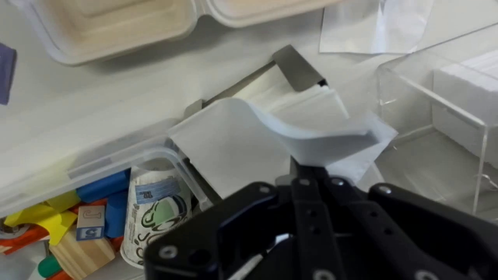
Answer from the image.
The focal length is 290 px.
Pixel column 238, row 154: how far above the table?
6.3 in
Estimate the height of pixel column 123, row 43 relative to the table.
1.3 in
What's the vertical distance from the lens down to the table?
12.3 in
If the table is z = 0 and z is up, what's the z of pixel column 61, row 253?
1.6 in
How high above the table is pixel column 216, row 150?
6.2 in
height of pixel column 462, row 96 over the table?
1.9 in
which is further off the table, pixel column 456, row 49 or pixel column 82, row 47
pixel column 82, row 47
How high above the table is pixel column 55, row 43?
1.1 in
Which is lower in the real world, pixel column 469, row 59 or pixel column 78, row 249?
pixel column 469, row 59
